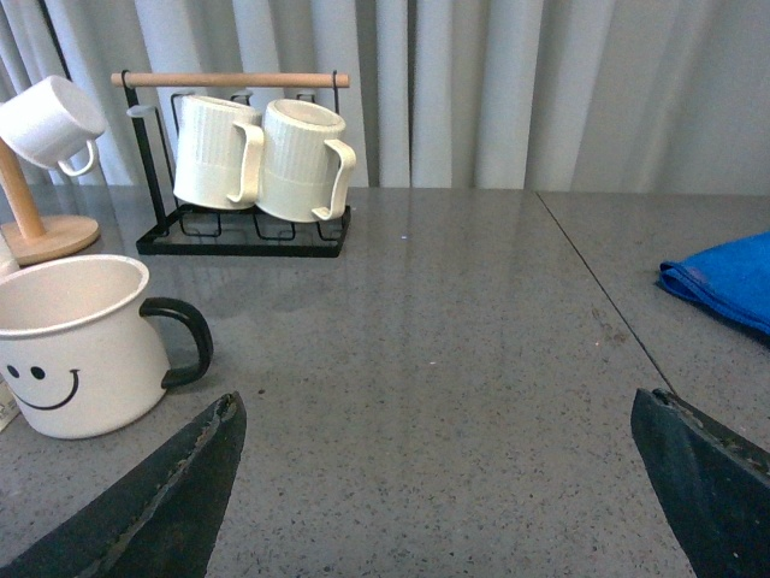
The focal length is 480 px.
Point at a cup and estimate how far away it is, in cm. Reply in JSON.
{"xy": [78, 343], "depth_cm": 26.4}
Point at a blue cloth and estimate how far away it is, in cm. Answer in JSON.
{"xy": [722, 279], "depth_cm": 43.6}
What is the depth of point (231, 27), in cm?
66.3
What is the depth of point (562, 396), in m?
0.34
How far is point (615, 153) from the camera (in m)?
0.74
